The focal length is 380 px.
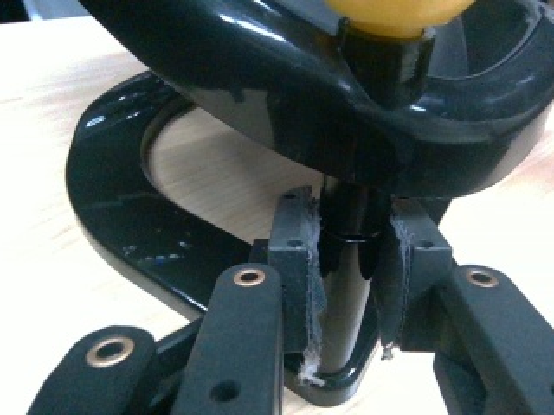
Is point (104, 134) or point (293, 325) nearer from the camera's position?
point (293, 325)

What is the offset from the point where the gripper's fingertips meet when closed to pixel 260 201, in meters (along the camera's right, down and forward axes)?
(-0.028, -0.011, 0.098)

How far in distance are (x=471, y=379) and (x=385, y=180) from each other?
38 mm

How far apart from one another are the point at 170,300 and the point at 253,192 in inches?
3.36

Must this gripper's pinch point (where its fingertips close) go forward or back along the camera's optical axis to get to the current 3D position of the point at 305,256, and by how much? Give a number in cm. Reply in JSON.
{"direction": "back", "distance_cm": 3.7}

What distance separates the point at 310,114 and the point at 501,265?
0.518 ft

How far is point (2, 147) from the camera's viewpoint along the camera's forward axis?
24.7 cm

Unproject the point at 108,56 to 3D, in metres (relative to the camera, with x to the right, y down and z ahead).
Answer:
(-0.159, -0.144, 0.369)

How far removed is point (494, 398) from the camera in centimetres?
5.1

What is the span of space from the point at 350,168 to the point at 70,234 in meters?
0.167

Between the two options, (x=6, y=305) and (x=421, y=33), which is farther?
(x=6, y=305)

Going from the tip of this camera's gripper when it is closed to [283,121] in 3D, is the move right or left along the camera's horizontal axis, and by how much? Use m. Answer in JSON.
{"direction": "left", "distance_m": 0.018}

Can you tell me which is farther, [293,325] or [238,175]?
[238,175]

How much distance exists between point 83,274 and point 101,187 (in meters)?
0.047

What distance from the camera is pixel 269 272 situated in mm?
74

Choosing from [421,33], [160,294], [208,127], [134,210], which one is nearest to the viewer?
[421,33]

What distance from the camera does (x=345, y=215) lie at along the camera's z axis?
0.085m

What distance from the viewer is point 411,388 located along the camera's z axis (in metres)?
0.133

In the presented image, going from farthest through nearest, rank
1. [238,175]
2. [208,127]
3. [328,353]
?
[208,127] → [238,175] → [328,353]

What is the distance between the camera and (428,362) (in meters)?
0.139

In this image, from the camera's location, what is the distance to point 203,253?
16.5 cm

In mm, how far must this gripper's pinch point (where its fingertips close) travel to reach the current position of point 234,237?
71

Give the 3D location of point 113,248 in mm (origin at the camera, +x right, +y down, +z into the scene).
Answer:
(-70, 18, 169)

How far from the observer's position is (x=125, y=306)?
0.519ft

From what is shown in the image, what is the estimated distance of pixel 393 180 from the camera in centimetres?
7.0

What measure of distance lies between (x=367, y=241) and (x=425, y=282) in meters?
0.017

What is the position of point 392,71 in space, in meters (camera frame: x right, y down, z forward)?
(0.020, -0.023, 0.062)
